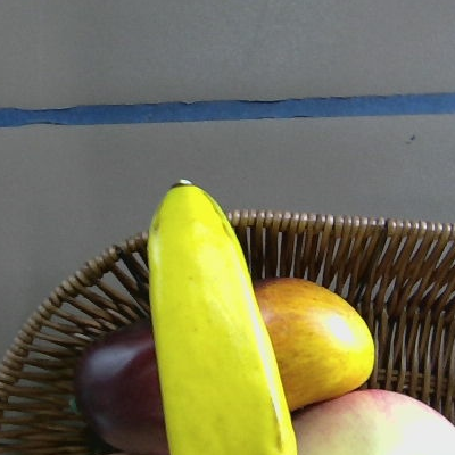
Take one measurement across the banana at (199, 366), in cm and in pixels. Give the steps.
Physical size ≈ 3.6 cm
Opposite edges: (159, 372), (273, 357)
Apparent size = √((273 - 159)² + (372 - 357)²) = 115 px
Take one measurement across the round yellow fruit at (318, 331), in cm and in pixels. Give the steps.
Physical size ≈ 4.8 cm
Opposite edges: (303, 279), (338, 396)
Apparent size = √((338 - 303)² + (396 - 279)²) = 122 px
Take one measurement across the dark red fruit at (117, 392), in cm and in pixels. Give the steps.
Physical size ≈ 4.7 cm
Opposite edges: (109, 333), (125, 452)
Apparent size = √((125 - 109)² + (452 - 333)²) = 120 px
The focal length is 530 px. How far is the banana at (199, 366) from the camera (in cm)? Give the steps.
Depth = focal length · physical size / apparent size = 530 · 3.6 / 115 = 16.6 cm
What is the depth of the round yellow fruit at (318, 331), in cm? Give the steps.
Depth = focal length · physical size / apparent size = 530 · 4.8 / 122 = 20.9 cm
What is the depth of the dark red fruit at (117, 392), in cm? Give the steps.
Depth = focal length · physical size / apparent size = 530 · 4.7 / 120 = 20.8 cm
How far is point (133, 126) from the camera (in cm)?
26.7
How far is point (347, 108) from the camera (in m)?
0.260
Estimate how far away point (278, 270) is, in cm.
23.6
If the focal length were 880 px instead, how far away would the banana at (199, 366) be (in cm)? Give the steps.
Depth = focal length · physical size / apparent size = 880 · 3.6 / 115 = 27.5 cm
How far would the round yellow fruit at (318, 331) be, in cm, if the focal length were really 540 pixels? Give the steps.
Depth = focal length · physical size / apparent size = 540 · 4.8 / 122 = 21.2 cm
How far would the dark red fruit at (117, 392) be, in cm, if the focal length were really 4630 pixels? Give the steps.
Depth = focal length · physical size / apparent size = 4630 · 4.7 / 120 = 181.3 cm
